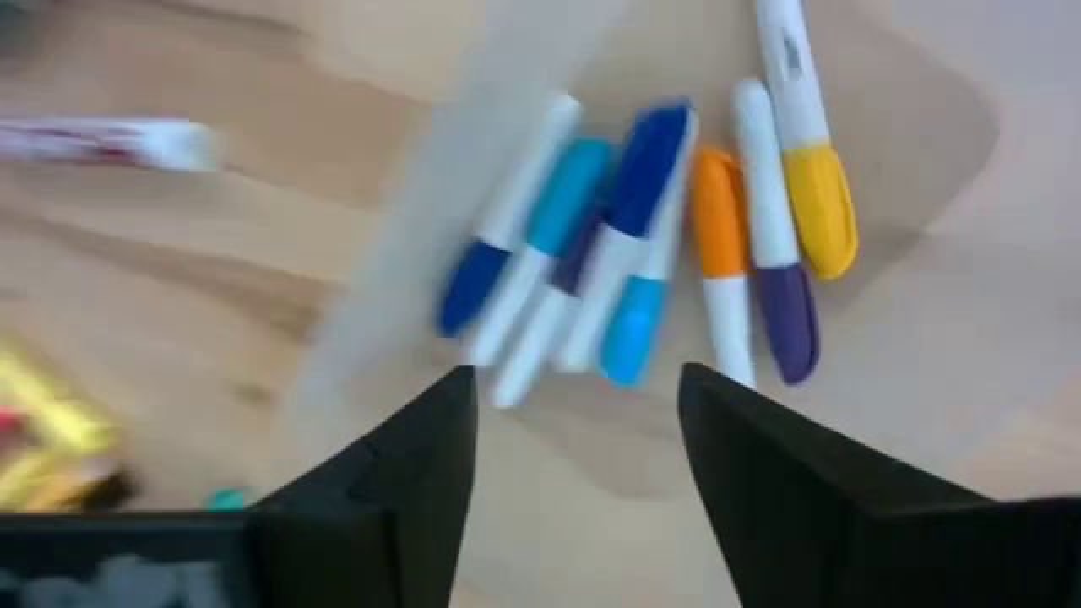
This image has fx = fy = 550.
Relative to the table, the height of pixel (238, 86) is 0mm.
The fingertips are 78mm off the table.
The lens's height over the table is 177mm.
